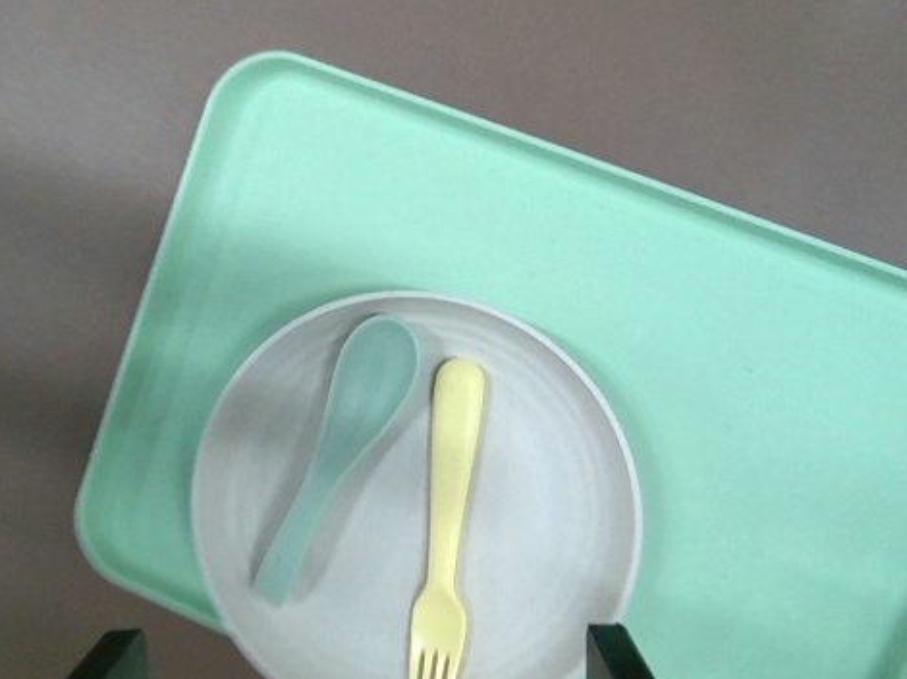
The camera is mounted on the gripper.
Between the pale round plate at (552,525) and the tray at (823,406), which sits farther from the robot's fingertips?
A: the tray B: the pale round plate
A
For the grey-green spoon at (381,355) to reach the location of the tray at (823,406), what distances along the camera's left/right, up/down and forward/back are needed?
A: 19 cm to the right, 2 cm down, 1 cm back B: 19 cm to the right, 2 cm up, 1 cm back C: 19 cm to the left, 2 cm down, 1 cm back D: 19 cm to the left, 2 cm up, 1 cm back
A
